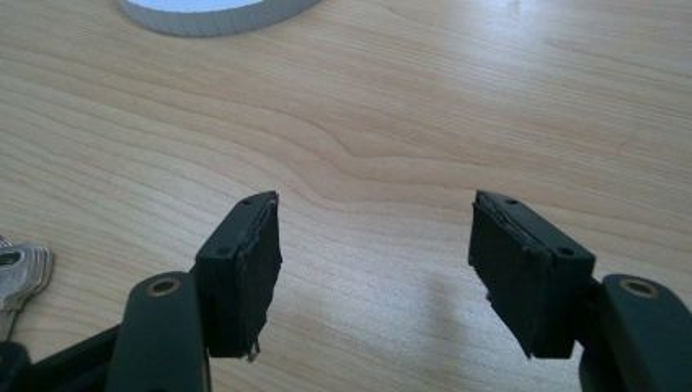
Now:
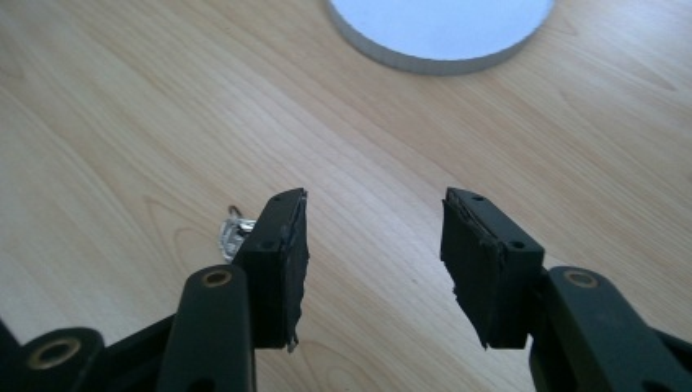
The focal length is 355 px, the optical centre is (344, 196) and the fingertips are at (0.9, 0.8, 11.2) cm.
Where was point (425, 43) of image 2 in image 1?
out of view
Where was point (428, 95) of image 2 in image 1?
[244, 49]
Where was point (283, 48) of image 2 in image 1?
[70, 53]
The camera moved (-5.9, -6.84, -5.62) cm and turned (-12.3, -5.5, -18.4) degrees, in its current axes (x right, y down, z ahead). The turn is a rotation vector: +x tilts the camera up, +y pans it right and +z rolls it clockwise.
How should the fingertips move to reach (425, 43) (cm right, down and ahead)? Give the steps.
Same point in image 1: out of view, so can't triangulate
Depth by eye ≈ 23.4 cm
Right of the camera = (x - centre x) · depth / focal length = (425 - 344) · 23.4 / 355 = 5.3 cm
Down from the camera = (y - centre y) · depth / focal length = (43 - 196) · 23.4 / 355 = -10.1 cm
From the fingertips = (right, down, depth) - fingertips = (5.3, -10.1, 23.4) - (0.9, 0.8, 11.2) = (4.4, -10.9, 12.2) cm
If I closed now, would that point be between the fingertips? no
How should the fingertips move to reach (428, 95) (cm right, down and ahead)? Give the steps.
Same point in image 1: (244, 49)
Lens distortion: small
With the camera's turn undone = (244, 49) rotated by (12.3, 5.5, 18.4) degrees = (339, -69)
Disparity in y = -69 - 95 = -164 px
Pixels from centre = -69 - 196 = -265 px
Depth = (focal length · move down - pixels from centre · move ahead) / disparity = (355 · (-6.84) - (-265) · (-5.62)) / (-164) = (-2428.2 - 1489.3) / (-164) = -3917.5 / (-164) = 23.9 cm
Right of the camera = (x - centre x) · depth / focal length = (428 - 344) · 23.9 / 355 = 5.7 cm
Down from the camera = (y - centre y) · depth / focal length = (95 - 196) · 23.9 / 355 = -6.8 cm
From the fingertips = (right, down, depth) - fingertips = (5.7, -6.8, 23.9) - (0.9, 0.8, 11.2) = (4.8, -7.6, 12.7) cm
If I closed now, would that point be between the fingertips? no
